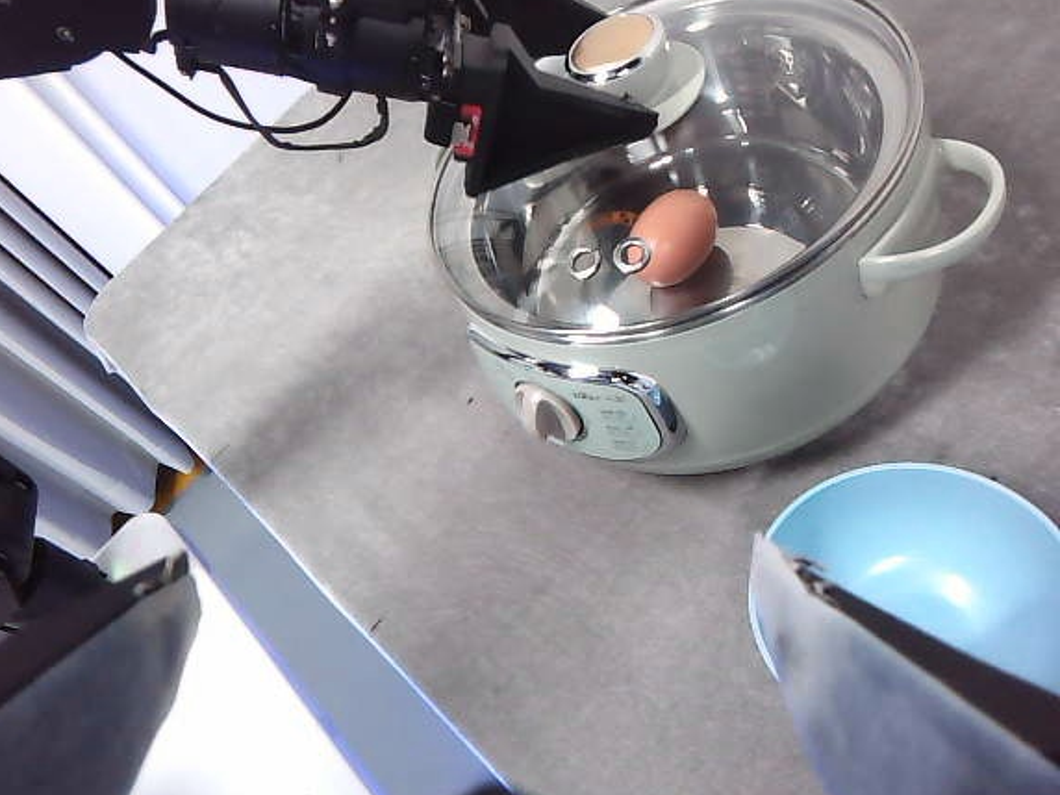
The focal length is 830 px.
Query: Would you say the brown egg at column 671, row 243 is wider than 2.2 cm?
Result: Yes.
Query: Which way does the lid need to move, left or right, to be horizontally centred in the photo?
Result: Left.
